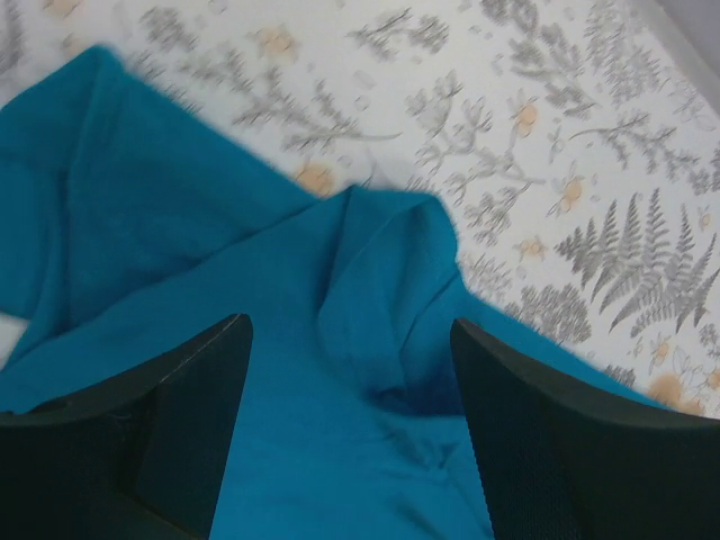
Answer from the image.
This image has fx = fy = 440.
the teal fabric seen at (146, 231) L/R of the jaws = left
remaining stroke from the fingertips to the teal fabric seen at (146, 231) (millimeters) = 63
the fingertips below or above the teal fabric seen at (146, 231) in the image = below
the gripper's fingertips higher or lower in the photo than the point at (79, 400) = higher
